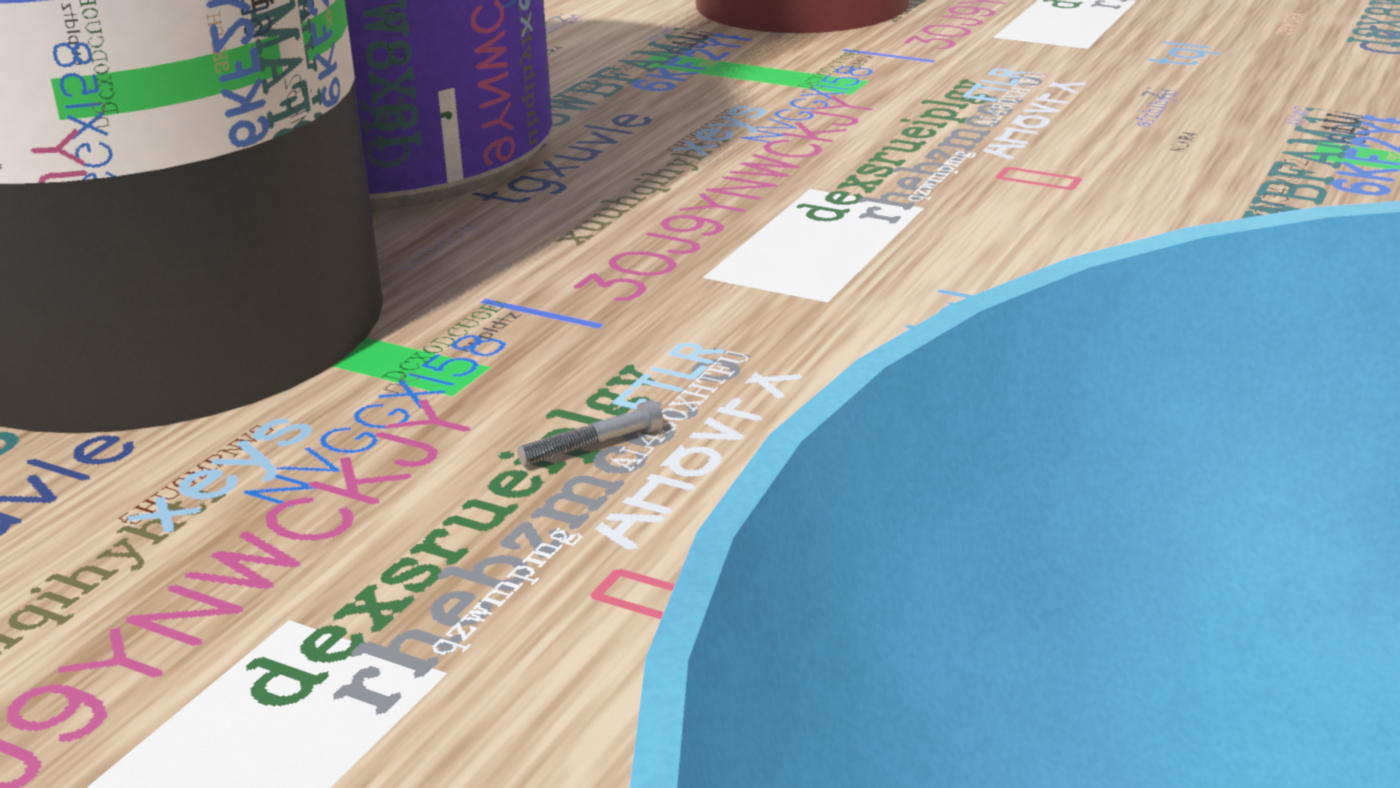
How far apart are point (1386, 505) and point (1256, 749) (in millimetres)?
34

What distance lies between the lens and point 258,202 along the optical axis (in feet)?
0.794

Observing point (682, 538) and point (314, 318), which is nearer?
point (682, 538)

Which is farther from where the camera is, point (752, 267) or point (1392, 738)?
point (752, 267)

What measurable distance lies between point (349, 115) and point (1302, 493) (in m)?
0.156

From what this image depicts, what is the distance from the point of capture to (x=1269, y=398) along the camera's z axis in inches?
7.01

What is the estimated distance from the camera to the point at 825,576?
139 mm

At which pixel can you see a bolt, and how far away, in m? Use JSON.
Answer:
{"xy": [594, 433], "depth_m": 0.237}

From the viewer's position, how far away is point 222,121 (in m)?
0.234

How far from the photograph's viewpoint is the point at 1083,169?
13.02 inches

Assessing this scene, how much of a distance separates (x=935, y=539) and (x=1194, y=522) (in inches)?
1.39

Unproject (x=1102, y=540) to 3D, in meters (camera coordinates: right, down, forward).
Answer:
(0.041, 0.015, 0.167)

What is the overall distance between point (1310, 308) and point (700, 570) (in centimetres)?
9.0

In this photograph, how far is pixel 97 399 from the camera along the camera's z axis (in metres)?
0.244

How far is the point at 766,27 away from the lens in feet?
1.375

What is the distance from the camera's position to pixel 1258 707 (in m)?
0.167

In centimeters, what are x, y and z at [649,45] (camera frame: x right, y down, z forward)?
(-1.3, -8.7, 41.2)

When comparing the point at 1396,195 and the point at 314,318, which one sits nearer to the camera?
the point at 314,318
